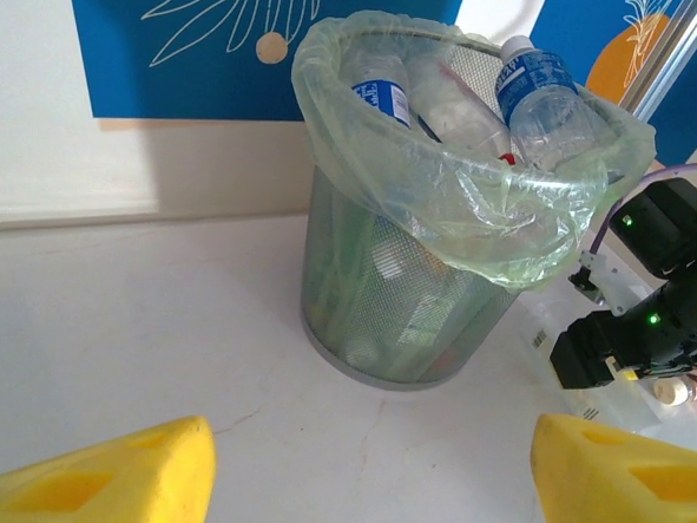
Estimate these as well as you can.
Q: How far are the fingers' ends from the bin at column 388, row 304 (inches)? No need to be exact.
A: 12 in
